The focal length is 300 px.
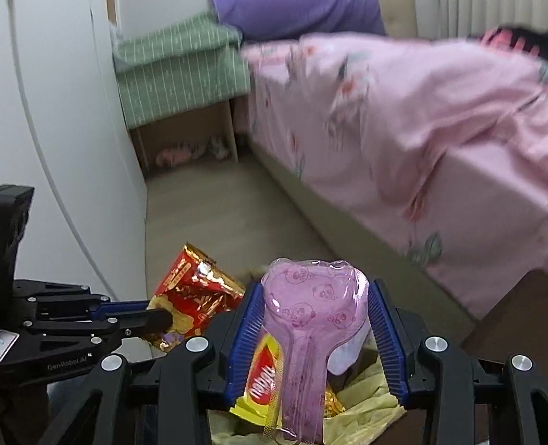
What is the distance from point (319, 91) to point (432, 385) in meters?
0.66

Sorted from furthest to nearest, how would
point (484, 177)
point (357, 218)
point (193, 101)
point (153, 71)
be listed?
point (193, 101), point (153, 71), point (357, 218), point (484, 177)

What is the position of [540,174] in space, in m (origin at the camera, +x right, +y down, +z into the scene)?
(0.361, -0.064, 0.282)

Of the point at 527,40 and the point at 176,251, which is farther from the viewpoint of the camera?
the point at 176,251

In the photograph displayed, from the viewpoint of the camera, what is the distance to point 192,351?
74 mm

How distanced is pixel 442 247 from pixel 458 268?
48 millimetres

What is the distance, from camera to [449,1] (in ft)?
5.34

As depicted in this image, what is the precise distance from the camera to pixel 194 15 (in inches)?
57.79

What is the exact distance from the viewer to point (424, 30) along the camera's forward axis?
6.255ft

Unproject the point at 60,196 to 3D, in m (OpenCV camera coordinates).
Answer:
(-0.462, -0.050, 0.514)

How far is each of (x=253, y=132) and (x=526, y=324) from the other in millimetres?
1457

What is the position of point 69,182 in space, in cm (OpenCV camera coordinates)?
(-49.2, -8.9, 58.1)

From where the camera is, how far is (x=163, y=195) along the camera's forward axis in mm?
1555

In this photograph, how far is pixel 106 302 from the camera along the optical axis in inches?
7.99

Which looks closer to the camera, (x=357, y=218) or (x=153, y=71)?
(x=357, y=218)

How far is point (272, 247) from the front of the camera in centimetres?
111.6

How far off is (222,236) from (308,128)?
22.66 inches

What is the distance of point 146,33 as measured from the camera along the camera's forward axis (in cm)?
143.0

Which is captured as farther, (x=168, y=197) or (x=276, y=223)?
(x=168, y=197)

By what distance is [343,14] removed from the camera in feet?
5.15

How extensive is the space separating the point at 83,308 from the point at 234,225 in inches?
42.10

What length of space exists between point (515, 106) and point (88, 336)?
0.59 metres

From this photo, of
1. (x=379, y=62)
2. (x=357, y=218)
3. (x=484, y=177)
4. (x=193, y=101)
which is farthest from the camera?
(x=193, y=101)
